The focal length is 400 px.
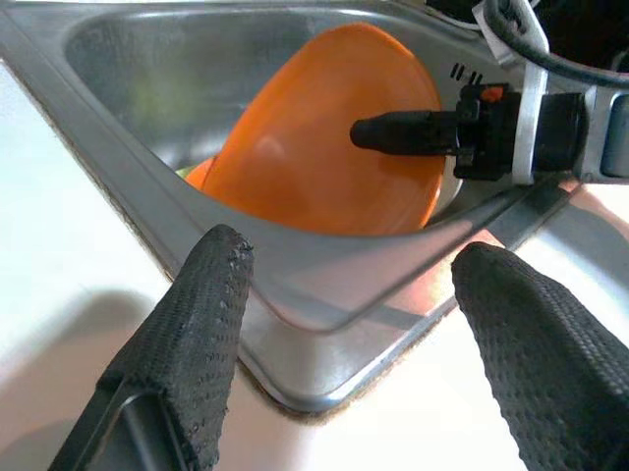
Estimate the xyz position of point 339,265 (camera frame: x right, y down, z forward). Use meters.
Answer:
(0.009, 0.013, 0.165)

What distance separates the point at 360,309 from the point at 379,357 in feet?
0.067

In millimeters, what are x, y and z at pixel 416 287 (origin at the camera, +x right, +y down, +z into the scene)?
(41, 22, 165)

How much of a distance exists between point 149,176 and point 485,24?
0.198 meters

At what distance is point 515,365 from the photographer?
7.4 cm

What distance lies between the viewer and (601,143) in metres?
0.205

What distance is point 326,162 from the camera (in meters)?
0.307

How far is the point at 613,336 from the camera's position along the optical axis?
0.064 meters

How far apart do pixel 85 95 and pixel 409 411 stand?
0.247 m

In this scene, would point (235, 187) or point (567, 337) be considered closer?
point (567, 337)

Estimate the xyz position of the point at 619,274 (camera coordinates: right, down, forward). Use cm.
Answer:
(17.0, 2.2, 21.8)

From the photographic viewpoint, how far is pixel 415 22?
537 mm

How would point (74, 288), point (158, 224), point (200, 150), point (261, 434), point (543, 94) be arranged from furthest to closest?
point (200, 150), point (543, 94), point (158, 224), point (74, 288), point (261, 434)

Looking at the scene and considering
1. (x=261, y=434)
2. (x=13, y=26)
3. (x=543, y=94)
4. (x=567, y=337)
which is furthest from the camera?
(x=13, y=26)

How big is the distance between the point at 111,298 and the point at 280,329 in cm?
6.0

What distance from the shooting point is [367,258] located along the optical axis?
0.173m

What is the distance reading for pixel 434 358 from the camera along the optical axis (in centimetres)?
14.6

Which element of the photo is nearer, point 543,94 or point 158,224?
point 158,224

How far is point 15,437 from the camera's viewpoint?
10.2 cm

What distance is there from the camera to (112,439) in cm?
5.2

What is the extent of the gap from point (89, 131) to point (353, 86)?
0.186 m

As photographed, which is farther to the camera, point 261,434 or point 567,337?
point 261,434
